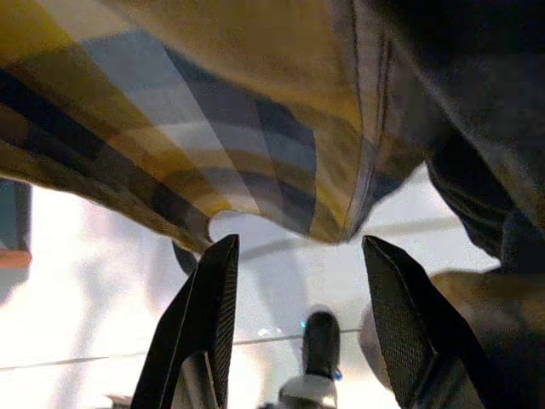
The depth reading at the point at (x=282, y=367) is 24.5 inches.
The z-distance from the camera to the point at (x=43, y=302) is 28.2 inches.
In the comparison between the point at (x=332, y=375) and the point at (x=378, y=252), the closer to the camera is the point at (x=378, y=252).
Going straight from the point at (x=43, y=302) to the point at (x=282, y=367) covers 20.1 inches.
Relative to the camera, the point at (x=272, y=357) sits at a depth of 24.7 inches.
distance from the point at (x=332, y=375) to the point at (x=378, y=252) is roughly 22.1 inches
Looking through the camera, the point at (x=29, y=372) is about 27.1 inches away.
